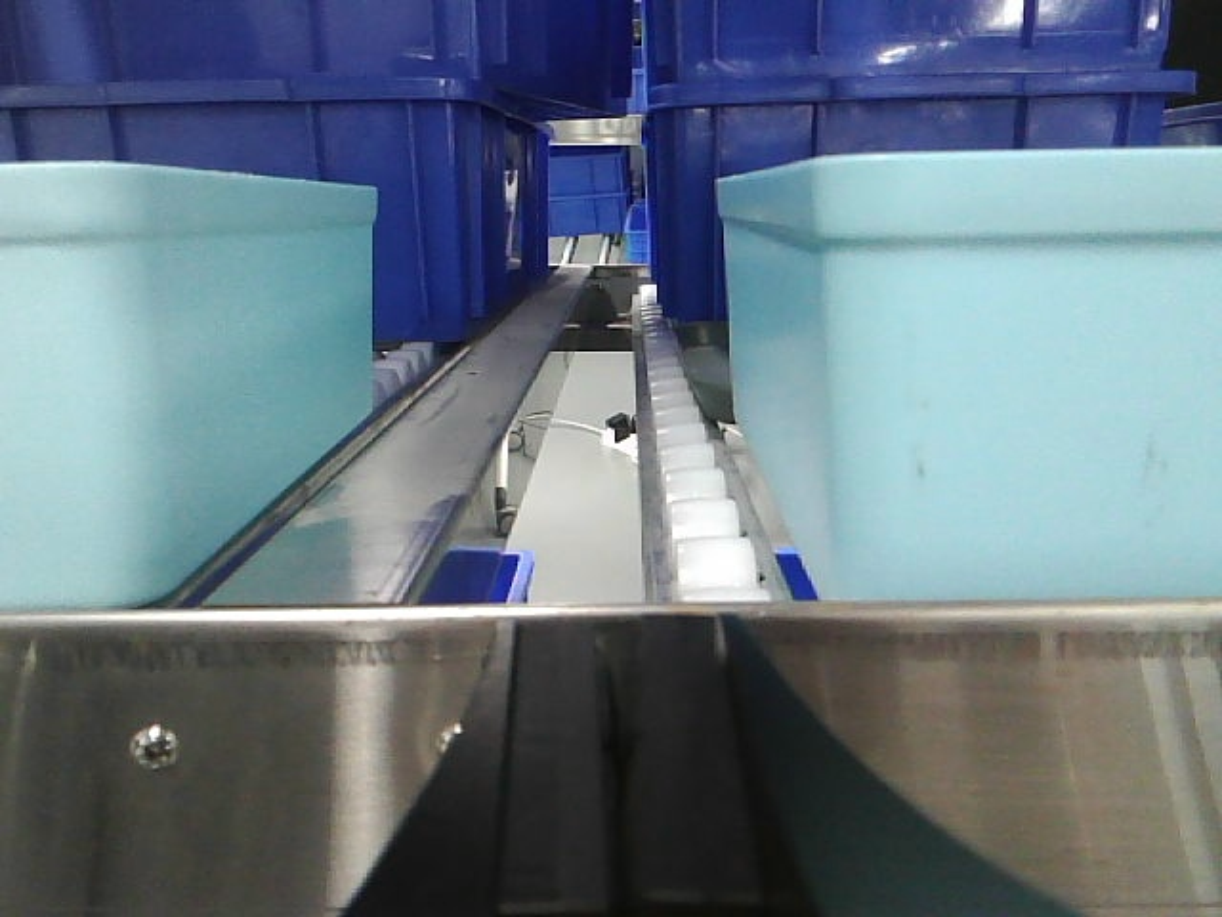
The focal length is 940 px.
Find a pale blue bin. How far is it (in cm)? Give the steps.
Position in the image: (184, 342)
Opposite edges: (188, 170), (188, 574)
Span in pixels = 574 − 170 = 404 px
Real span ≈ 10.6 cm
Distance from the camera = focal length × real span / span in pixels = 940 × 10.6 / 404 = 24.7 cm
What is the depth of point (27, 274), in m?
0.216
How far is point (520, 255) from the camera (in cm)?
88.0
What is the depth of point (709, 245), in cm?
66.9
